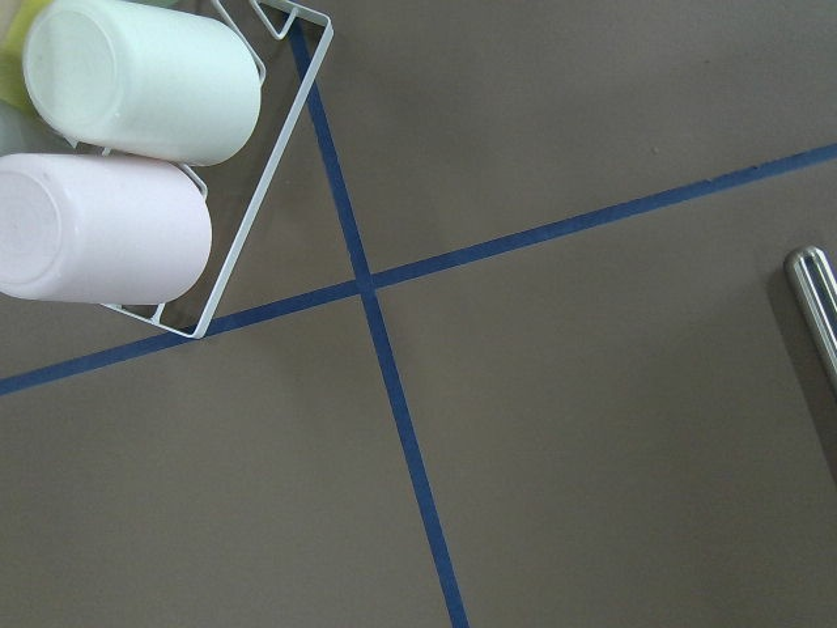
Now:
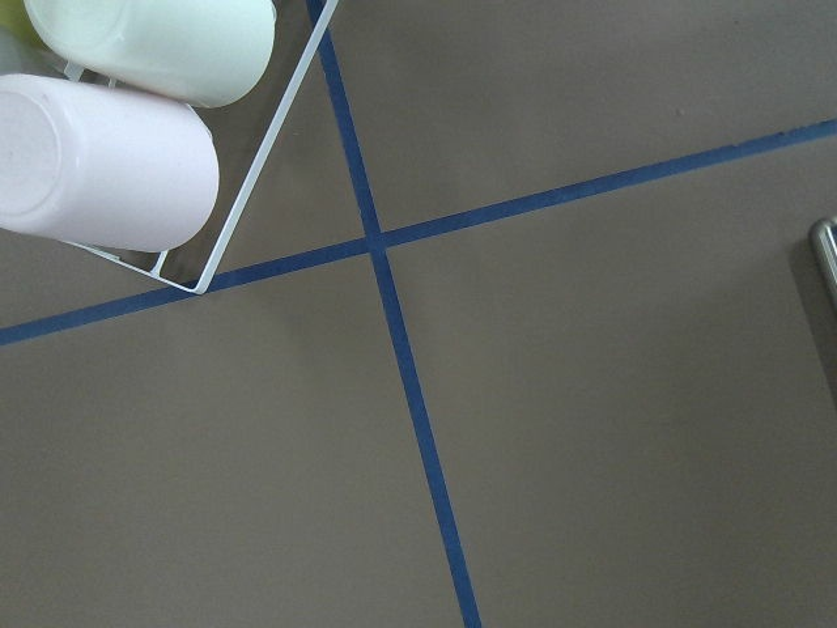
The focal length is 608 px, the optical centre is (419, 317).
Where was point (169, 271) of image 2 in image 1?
[168, 318]
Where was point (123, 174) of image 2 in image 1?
[119, 240]
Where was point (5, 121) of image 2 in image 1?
[10, 197]
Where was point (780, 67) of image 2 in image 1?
[749, 104]
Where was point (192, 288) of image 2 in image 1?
[191, 333]
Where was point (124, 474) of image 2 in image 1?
[129, 514]
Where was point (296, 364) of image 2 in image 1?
[291, 403]
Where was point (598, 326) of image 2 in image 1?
[582, 359]
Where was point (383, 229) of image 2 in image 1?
[372, 271]
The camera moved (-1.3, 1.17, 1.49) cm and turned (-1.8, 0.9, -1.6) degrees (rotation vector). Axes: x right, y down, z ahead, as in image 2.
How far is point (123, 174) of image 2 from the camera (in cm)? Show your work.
Same point in image 1: (119, 240)
Lens distortion: small
Corrected for the turn = (119, 240) rotated by (1.8, -0.9, 1.6) degrees = (108, 211)
Disparity in y = 211 − 174 = 37 px
Pixels from centre = 211 − 317 = -106 px
Depth = (focal length × move down − pixels from centre × move ahead) ÷ disparity = (608 × 1.17 − (-106) × 1.49) ÷ 37 = (711.36 − (-157.94)) ÷ 37 = 869.3 ÷ 37 = 23.5 cm
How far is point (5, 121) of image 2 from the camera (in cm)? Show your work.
Same point in image 1: (10, 197)
Lens distortion: small
Corrected for the turn = (10, 197) rotated by (1.8, -0.9, 1.6) degrees = (-3, 164)
Disparity in y = 164 − 121 = 43 px
Pixels from centre = 164 − 317 = -153 px
Depth = (focal length × move down − pixels from centre × move ahead) ÷ disparity = (608 × 1.17 − (-153) × 1.49) ÷ 43 = (711.36 − (-227.97)) ÷ 43 = 939.33 ÷ 43 = 21.8 cm
